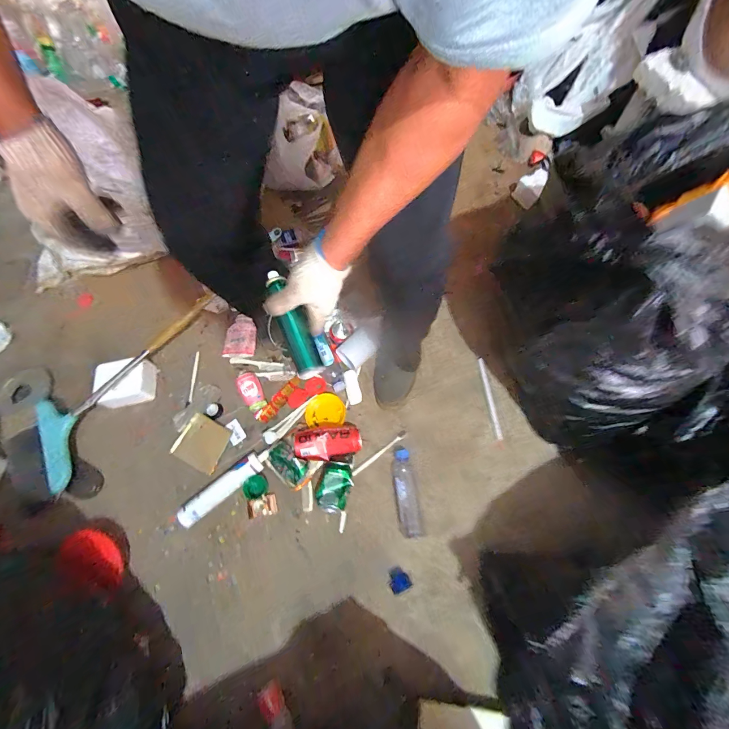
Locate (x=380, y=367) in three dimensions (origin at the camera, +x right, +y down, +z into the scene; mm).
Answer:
(42, 8, 931)

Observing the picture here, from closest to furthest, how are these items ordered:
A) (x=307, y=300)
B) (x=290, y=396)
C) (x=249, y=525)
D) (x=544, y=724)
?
(x=307, y=300)
(x=544, y=724)
(x=249, y=525)
(x=290, y=396)

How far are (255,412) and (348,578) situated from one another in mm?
473

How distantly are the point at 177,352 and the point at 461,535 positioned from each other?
0.95 meters

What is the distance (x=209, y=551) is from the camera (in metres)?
0.80

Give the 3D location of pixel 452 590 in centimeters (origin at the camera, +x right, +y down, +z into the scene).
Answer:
(18.6, 47.6, 72.6)

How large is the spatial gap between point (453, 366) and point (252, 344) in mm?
591

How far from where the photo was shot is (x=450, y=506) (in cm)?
80.4

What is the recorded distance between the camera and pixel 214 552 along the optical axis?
31.57 inches

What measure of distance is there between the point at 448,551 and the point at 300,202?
1040 millimetres

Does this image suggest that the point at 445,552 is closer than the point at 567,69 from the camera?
Yes

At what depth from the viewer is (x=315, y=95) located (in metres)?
1.05

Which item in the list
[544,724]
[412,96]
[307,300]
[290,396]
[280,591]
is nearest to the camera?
[412,96]

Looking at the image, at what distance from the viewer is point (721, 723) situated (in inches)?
17.78

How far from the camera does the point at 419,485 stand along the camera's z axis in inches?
31.99

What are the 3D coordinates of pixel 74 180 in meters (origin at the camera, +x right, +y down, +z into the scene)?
(-0.319, -0.202, 0.379)

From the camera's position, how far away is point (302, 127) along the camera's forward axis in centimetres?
106.2

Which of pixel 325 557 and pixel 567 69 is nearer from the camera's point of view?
pixel 325 557

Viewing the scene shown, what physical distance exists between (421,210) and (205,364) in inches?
30.01

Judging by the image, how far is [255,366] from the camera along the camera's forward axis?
3.314 ft

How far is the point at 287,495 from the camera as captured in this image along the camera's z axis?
85.1cm

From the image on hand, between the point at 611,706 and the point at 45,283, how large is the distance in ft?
6.04
